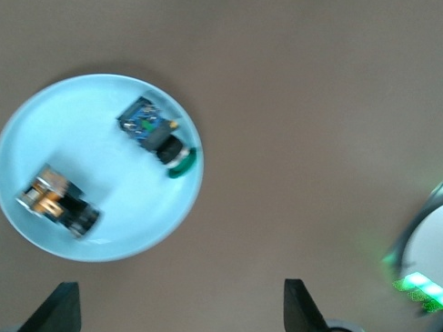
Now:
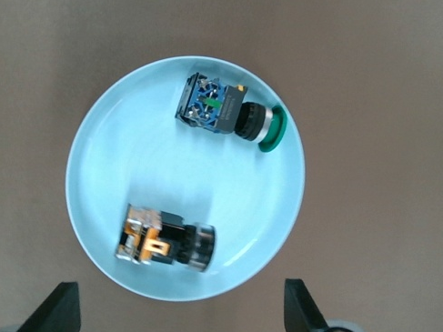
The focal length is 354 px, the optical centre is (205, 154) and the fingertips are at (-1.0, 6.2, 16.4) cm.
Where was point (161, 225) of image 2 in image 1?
[64, 193]
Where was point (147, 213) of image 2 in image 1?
[58, 179]
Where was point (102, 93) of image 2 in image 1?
[67, 77]
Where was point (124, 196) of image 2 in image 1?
[46, 157]
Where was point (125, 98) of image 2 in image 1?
[85, 88]
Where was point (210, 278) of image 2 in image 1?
[82, 246]
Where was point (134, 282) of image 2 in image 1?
[21, 224]
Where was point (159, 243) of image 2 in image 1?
[55, 206]
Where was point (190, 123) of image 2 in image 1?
[124, 130]
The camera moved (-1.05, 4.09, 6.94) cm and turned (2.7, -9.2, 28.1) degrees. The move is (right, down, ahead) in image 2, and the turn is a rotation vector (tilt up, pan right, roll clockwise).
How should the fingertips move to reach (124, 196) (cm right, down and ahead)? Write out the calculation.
Match in image 1: (46, 157)
Lens distortion: small
Corrected for the turn = (46, 157) rotated by (-2.7, 9.2, -28.1) degrees = (130, 230)
Parallax in y = 230 − 196 = 34 px
Pixels from centre = 230 − 154 = 76 px
Depth = (focal length × move down − pixels from centre × move ahead) ÷ parallax = (354 × 4.09 − 76 × 6.94) ÷ 34 = (1447.86 − 527.44) ÷ 34 = 920.42 ÷ 34 = 27.1 cm
Right of the camera = (x − centre x) × depth ÷ focal length = (124 − 205) × 27.1 ÷ 354 = -6.2 cm
Down from the camera = (y − centre y) × depth ÷ focal length = (196 − 154) × 27.1 ÷ 354 = 3.2 cm
From the fingertips = (right, down, depth) − fingertips = (-6.2, 3.2, 27.1) − (-1.0, 6.2, 16.4) = (-5.2, -3.0, 10.7) cm
Between the fingers? no
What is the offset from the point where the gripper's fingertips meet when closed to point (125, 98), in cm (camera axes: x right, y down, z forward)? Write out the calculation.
Match in image 1: (85, 88)
Lens distortion: small
Corrected for the turn = (85, 88) rotated by (-2.7, 9.2, -28.1) degrees = (132, 155)
Parallax in y = 155 − 98 = 57 px
Pixels from centre = 155 − 154 = 1 px
Depth = (focal length × move down − pixels from centre × move ahead) ÷ parallax = (354 × 4.09 − 1 × 6.94) ÷ 57 = (1447.86 − 6.94) ÷ 57 = 1440.92 ÷ 57 = 25.3 cm
Right of the camera = (x − centre x) × depth ÷ focal length = (125 − 205) × 25.3 ÷ 354 = -5.7 cm
Down from the camera = (y − centre y) × depth ÷ focal length = (98 − 154) × 25.3 ÷ 354 = -4.0 cm
From the fingertips = (right, down, depth) − fingertips = (-5.7, -4.0, 25.3) − (-1.0, 6.2, 16.4) = (-4.7, -10.2, 8.9) cm
Between the fingers? no
